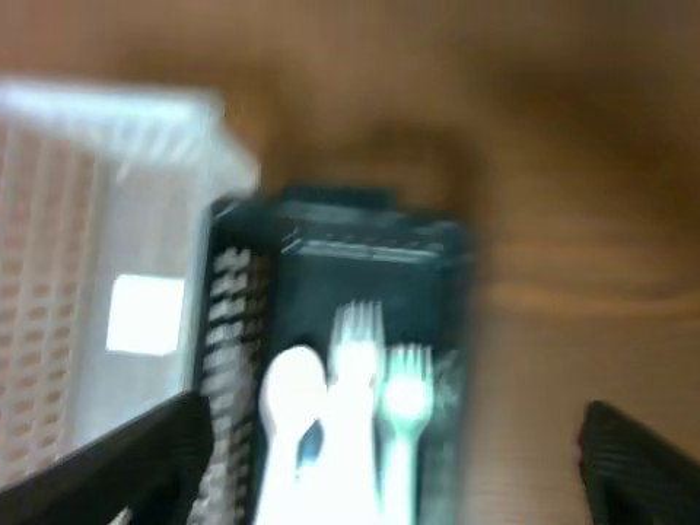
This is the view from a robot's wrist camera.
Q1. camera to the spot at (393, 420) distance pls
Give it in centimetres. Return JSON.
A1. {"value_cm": 27.4}

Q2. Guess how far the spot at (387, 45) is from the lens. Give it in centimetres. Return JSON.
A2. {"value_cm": 29.7}

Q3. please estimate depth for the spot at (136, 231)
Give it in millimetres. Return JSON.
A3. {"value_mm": 316}

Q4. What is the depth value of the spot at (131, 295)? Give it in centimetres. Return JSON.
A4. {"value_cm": 31.5}

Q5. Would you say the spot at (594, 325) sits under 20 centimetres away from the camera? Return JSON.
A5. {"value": false}

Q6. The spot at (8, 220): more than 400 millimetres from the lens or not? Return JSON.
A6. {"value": false}

